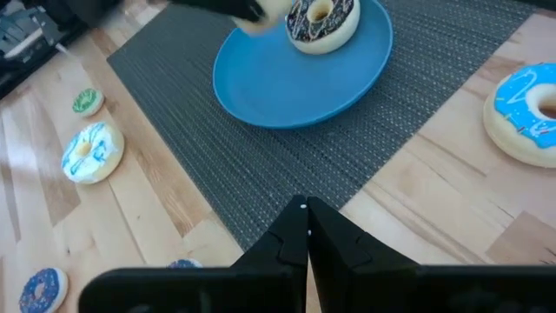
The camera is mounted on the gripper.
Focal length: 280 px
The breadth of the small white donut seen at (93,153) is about 8.1 cm.
